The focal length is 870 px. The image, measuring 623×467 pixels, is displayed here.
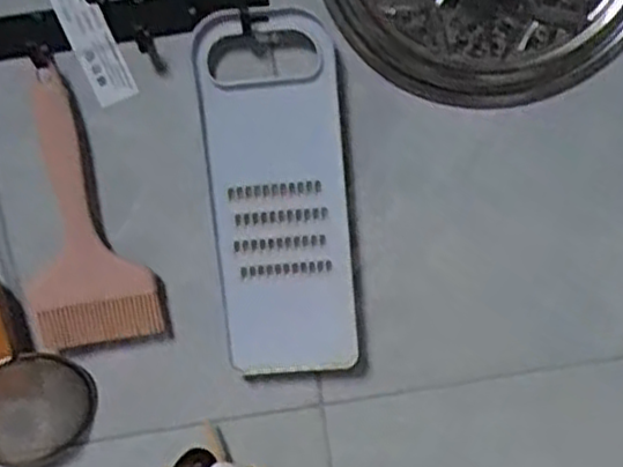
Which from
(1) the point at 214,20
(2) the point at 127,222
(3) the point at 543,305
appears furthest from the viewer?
(3) the point at 543,305

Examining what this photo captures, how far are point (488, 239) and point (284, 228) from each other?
15.8 cm

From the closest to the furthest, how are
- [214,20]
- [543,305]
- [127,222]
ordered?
1. [214,20]
2. [127,222]
3. [543,305]

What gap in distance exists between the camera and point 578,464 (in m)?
0.74

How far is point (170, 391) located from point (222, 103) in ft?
0.76

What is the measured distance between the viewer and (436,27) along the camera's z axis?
601 mm

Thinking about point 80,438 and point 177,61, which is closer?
point 177,61

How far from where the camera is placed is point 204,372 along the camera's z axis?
669 mm

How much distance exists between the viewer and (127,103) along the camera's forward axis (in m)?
0.61

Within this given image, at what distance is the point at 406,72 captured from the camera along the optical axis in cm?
60.2

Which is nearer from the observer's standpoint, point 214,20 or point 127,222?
point 214,20

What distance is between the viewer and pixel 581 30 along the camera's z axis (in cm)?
61.6

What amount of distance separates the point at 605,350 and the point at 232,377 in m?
0.30

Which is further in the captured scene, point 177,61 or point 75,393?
point 75,393

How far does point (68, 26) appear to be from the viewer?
57.6cm

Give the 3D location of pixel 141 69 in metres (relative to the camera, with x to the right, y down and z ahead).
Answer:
(-0.117, -0.113, 0.600)

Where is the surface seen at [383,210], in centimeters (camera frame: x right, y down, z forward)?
(5.1, -1.6, 62.4)

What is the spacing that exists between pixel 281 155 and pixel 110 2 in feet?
0.50

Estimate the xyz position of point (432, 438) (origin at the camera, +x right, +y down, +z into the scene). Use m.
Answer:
(0.100, 0.169, 0.721)

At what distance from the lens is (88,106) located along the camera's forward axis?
60.3 cm

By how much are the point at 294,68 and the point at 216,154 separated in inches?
3.16

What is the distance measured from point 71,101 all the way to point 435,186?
0.861 feet

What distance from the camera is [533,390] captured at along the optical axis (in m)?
0.72
